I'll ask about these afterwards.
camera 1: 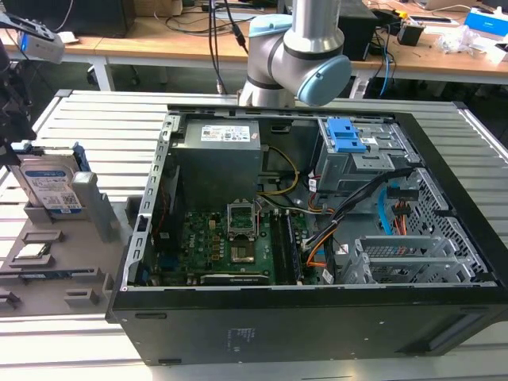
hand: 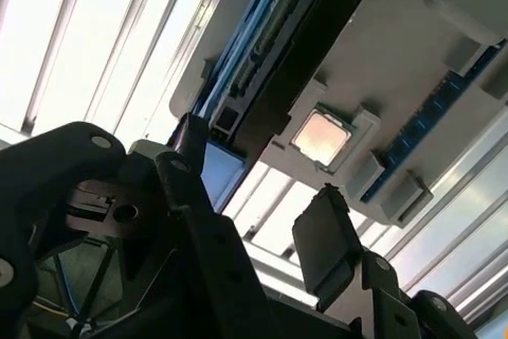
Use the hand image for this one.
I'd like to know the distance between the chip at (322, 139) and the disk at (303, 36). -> approx. 6.8 inches
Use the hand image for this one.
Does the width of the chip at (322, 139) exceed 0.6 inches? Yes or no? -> yes
